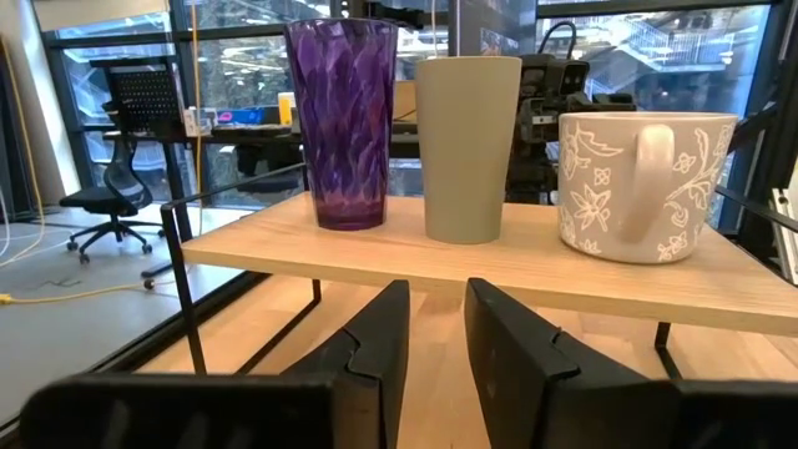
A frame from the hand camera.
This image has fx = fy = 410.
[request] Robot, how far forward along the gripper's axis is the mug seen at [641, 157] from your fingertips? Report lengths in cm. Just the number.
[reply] 12.2
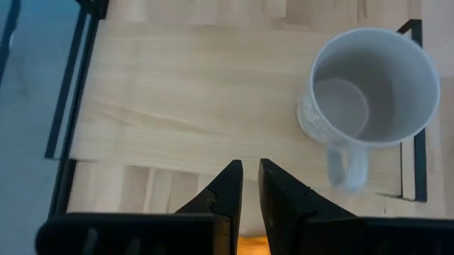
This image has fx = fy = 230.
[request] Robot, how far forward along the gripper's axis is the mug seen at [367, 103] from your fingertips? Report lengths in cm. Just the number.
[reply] 16.0
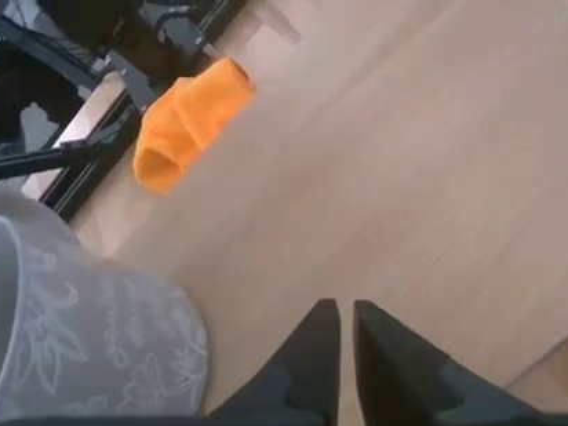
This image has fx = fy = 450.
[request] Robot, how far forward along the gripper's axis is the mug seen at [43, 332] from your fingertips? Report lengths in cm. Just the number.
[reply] 3.1
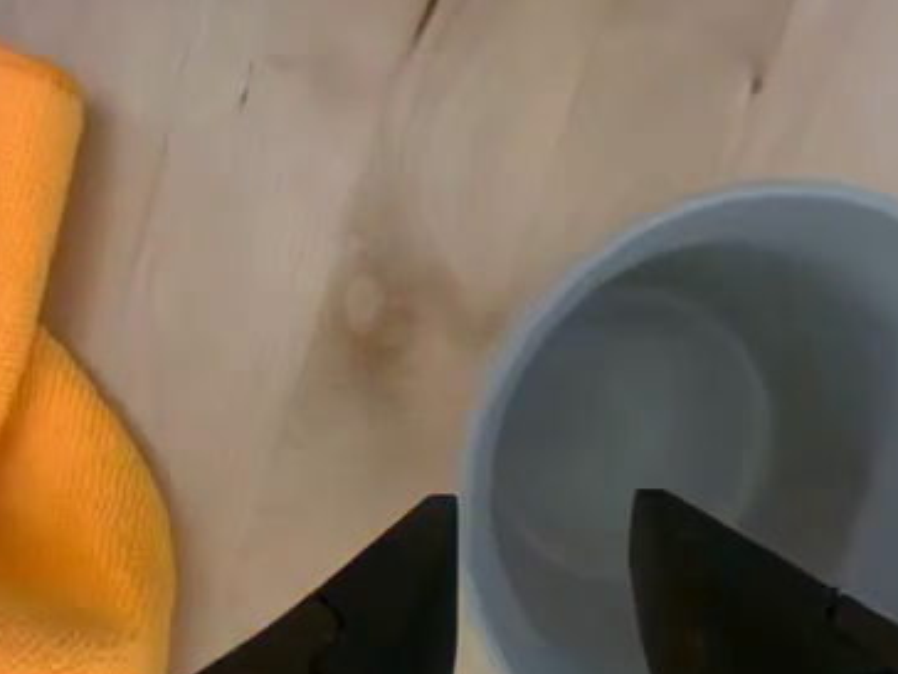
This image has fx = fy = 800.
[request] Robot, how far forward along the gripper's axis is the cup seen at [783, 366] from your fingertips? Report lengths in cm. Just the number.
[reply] 8.1
